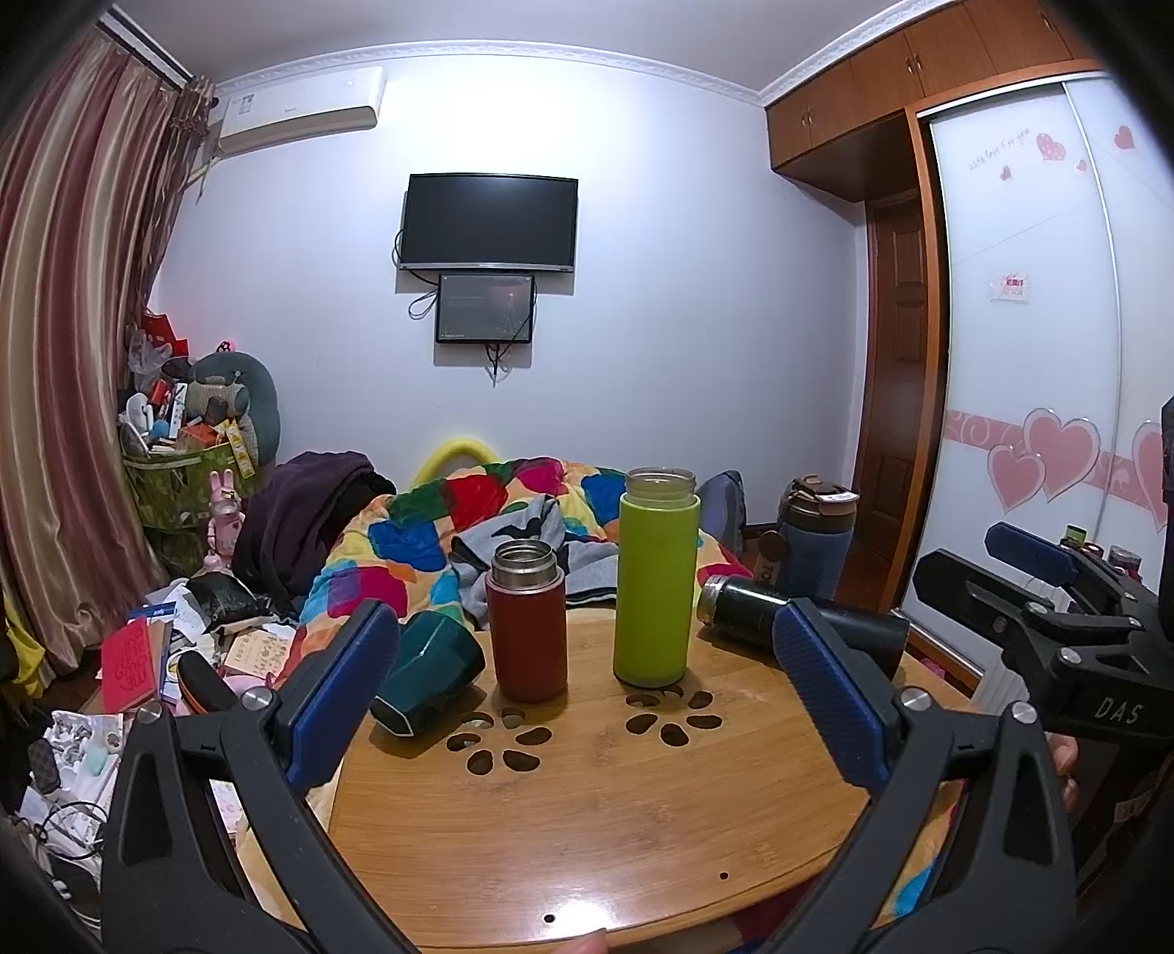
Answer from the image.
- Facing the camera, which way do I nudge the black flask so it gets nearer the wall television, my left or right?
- right
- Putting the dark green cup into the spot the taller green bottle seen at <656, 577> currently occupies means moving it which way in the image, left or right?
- right
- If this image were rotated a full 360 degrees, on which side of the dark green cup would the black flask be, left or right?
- right
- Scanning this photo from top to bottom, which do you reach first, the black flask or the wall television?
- the wall television
